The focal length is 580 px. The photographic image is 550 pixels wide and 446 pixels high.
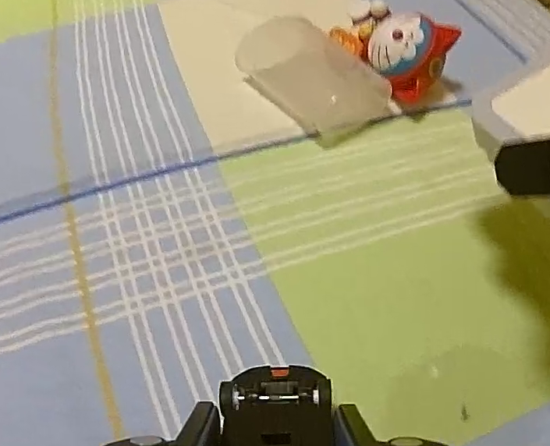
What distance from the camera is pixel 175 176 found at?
0.915 feet

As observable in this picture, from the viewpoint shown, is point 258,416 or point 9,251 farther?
point 9,251

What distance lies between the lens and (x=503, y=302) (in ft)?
0.76

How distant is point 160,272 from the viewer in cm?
24.1

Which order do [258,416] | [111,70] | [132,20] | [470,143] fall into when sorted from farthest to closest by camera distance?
[132,20] → [111,70] → [470,143] → [258,416]

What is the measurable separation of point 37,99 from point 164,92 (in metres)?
0.08

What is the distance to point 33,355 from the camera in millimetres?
212

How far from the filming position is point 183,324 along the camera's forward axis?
8.82 inches

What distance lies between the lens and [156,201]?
0.880 feet

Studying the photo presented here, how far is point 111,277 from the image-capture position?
0.784ft

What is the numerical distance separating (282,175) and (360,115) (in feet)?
0.19

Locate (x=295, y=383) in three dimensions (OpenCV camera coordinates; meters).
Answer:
(0.006, 0.044, 0.156)

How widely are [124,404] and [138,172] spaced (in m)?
0.12

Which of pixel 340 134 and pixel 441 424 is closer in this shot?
pixel 441 424

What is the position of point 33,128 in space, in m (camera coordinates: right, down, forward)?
(-0.135, -0.055, 0.305)

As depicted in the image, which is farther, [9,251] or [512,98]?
[9,251]

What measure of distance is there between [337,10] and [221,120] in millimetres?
146

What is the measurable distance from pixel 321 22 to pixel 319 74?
90mm

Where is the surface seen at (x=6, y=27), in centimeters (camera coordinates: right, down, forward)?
(-19.7, -14.8, 38.2)

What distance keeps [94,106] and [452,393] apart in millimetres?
242

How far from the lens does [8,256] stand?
246mm

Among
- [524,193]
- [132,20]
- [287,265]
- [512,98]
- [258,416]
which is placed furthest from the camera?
[132,20]

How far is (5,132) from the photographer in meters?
0.30
